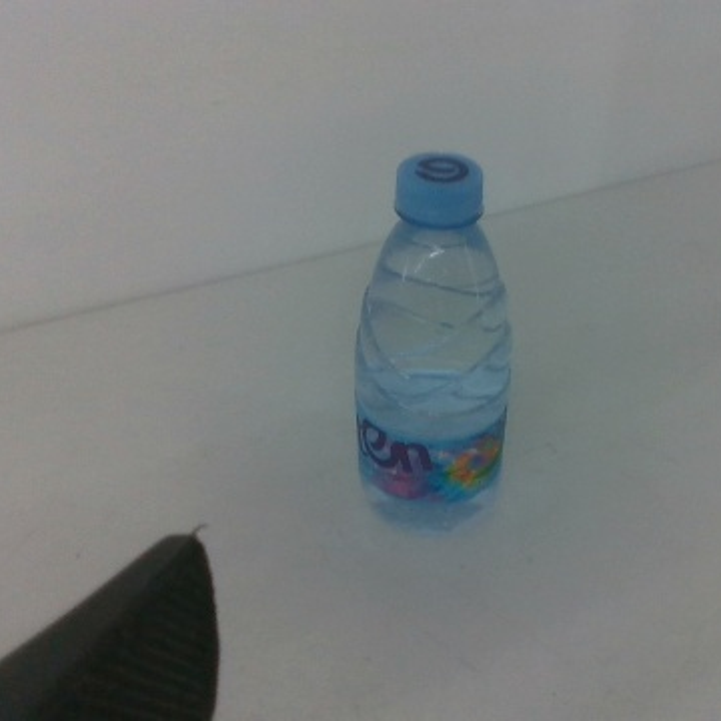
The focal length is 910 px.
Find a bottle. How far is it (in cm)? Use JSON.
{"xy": [439, 351], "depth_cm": 33.2}
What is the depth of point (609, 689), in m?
0.36
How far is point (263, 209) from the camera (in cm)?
55.5
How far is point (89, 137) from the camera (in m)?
0.48
